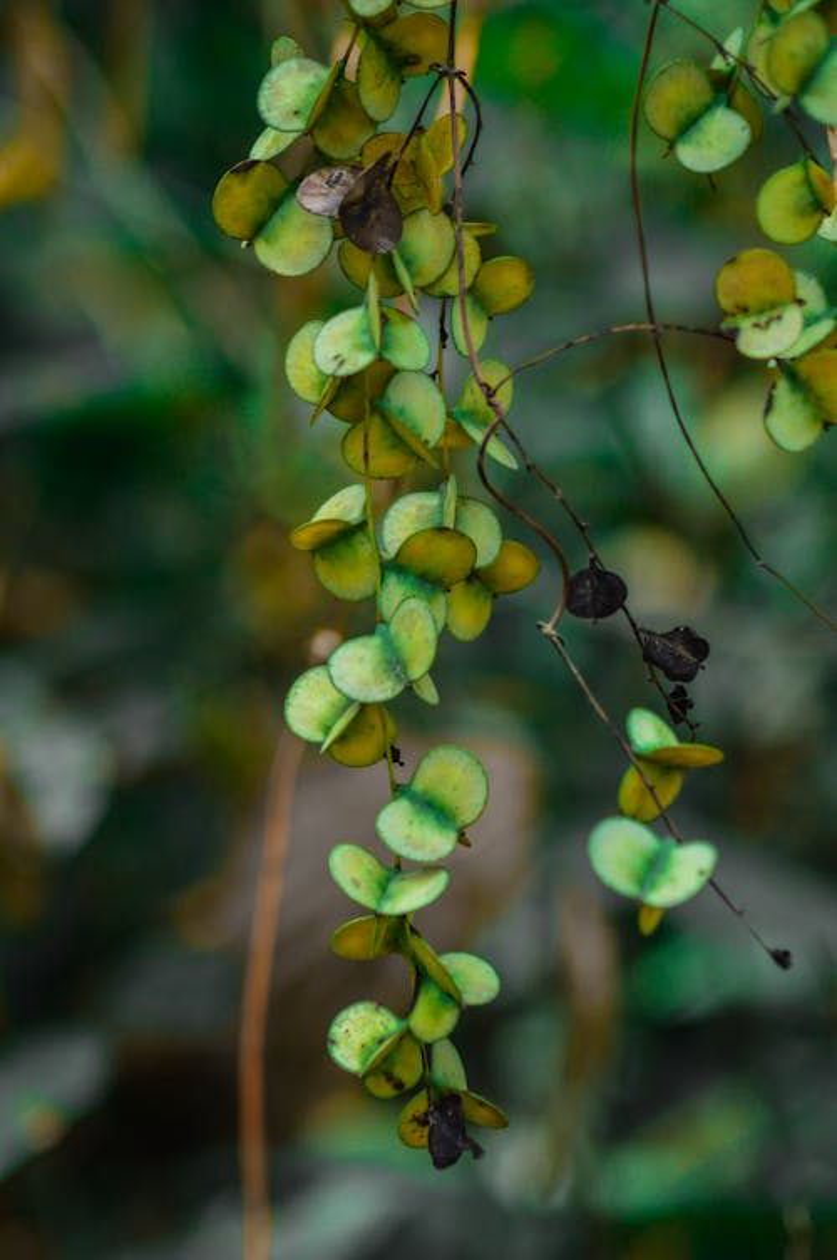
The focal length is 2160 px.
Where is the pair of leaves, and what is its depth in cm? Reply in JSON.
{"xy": [648, 863], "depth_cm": 40.7}
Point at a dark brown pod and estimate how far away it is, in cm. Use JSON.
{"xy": [372, 211], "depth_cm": 41.6}
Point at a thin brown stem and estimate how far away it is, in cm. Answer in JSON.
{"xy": [665, 816], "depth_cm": 42.2}
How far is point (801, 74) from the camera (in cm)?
40.1
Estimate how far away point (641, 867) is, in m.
0.406
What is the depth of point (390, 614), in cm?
42.4
